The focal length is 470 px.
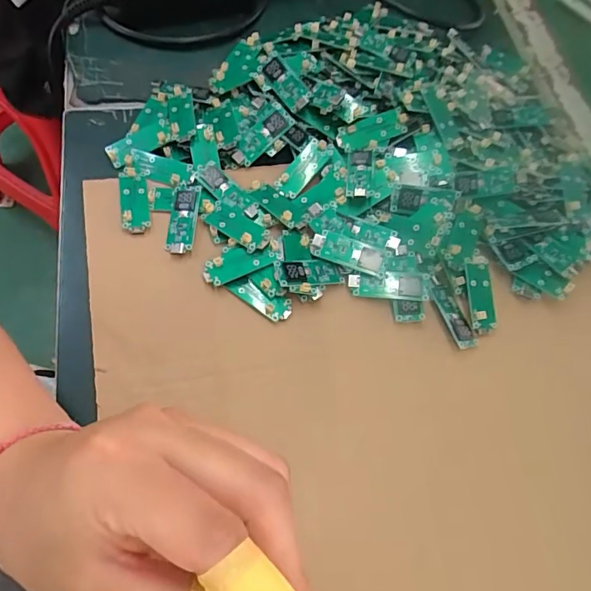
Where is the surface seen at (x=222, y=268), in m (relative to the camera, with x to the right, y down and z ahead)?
(-0.047, -0.017, 0.297)

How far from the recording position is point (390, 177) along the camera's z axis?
33.1 centimetres

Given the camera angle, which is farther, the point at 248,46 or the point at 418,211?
the point at 248,46

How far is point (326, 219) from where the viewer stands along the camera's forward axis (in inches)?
12.72

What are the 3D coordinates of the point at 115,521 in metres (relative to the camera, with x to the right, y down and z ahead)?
(-0.049, 0.062, 0.122)

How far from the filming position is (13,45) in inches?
23.98

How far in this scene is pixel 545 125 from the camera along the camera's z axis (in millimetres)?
383

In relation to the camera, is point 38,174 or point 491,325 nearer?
point 491,325

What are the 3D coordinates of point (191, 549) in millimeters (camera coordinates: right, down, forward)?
(-27, 66, 116)

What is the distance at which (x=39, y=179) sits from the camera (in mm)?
1097

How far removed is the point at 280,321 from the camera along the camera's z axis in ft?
0.973

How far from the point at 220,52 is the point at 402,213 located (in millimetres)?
208

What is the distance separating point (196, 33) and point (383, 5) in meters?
0.173

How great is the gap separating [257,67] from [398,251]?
18.0 cm

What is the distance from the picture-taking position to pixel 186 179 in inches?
12.77

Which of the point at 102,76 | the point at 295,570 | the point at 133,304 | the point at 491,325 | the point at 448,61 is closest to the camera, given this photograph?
the point at 295,570

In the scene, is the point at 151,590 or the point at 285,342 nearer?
the point at 151,590

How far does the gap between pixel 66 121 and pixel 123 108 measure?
1.73 inches

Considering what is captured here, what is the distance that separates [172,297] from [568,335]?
0.269m

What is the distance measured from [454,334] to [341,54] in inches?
9.22

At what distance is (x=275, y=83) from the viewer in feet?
1.167

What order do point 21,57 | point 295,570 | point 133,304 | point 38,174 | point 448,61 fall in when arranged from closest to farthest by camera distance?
point 295,570
point 133,304
point 448,61
point 21,57
point 38,174

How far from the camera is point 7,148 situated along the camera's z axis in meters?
1.069
